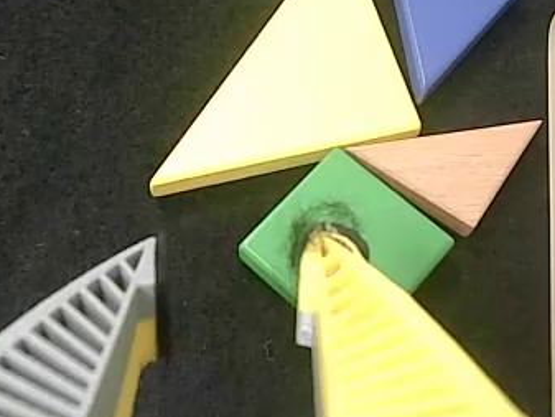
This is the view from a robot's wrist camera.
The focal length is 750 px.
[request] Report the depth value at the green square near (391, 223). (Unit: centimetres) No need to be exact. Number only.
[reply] 17
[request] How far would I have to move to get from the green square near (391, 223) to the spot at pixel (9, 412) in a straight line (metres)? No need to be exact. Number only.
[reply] 0.10
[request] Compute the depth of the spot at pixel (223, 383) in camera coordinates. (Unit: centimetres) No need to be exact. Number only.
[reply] 17
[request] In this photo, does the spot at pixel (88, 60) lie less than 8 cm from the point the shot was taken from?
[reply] No.
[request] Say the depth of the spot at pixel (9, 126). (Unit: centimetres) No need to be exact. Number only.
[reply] 19
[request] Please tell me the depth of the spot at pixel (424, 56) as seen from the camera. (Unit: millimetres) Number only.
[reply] 194
